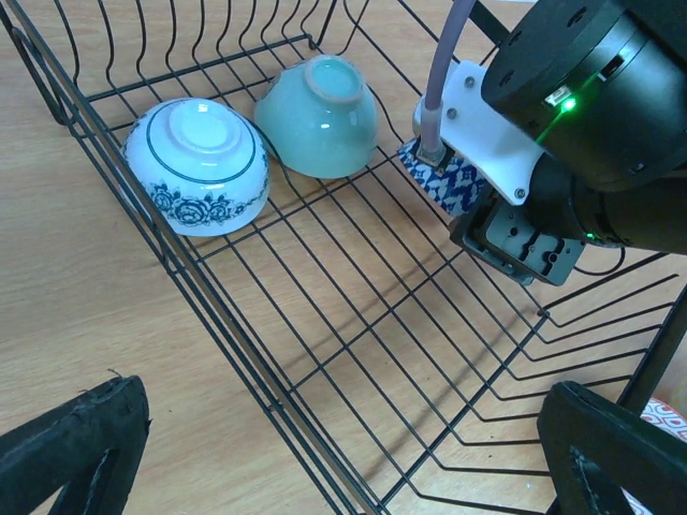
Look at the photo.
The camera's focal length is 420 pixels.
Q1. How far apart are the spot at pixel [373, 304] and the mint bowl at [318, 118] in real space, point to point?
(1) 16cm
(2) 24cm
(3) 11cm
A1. 1

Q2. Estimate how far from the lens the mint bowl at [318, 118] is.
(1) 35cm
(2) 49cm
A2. 1

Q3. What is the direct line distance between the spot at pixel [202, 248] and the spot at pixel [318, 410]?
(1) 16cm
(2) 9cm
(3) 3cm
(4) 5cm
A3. 1

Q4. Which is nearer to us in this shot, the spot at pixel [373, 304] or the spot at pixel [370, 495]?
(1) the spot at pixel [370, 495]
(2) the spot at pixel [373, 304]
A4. 1

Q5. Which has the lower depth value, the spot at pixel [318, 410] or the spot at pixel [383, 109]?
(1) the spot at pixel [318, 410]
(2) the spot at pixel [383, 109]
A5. 1

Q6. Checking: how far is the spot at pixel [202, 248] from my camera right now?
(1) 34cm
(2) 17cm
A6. 1

